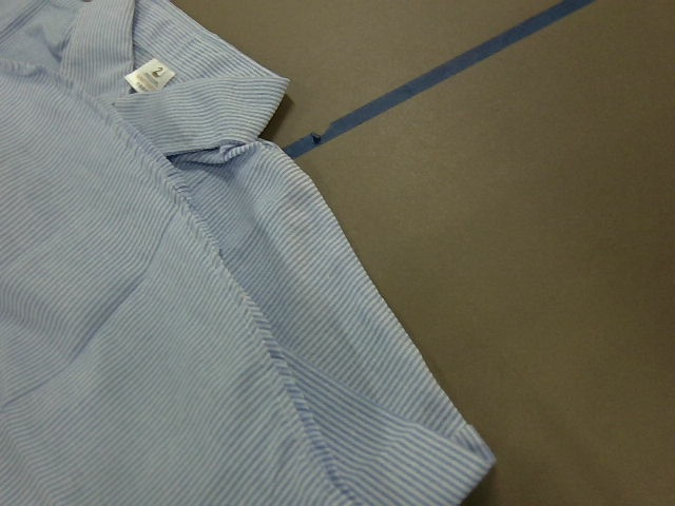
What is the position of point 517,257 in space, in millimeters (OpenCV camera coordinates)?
(78, 3, 213)

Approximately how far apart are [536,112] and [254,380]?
0.185 metres

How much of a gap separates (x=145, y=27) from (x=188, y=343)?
0.225 m

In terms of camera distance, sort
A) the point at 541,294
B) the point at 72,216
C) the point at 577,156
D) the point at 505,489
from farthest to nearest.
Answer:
the point at 72,216, the point at 577,156, the point at 541,294, the point at 505,489

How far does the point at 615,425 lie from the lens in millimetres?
180

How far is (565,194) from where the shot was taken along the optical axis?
0.221 m

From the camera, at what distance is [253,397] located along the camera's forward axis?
203 mm

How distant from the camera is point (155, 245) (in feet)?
0.816

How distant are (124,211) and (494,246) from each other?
18.6 cm

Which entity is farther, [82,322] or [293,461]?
[82,322]

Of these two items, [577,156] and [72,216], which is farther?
[72,216]

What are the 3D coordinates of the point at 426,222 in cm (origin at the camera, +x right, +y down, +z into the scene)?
(4.1, -1.3, 22.8)

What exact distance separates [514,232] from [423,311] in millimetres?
55

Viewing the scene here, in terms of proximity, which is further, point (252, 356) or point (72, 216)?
point (72, 216)

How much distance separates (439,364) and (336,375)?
0.043 meters

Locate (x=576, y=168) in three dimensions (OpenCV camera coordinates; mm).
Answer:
(110, -39, 226)

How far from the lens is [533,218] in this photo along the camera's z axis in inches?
8.65

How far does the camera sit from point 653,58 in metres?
0.242

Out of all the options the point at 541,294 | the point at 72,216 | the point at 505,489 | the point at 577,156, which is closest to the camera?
the point at 505,489

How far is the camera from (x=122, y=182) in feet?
0.859

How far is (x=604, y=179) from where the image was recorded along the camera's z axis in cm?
22.1

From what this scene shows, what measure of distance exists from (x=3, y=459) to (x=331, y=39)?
0.273 meters

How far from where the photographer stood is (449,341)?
20.5 cm
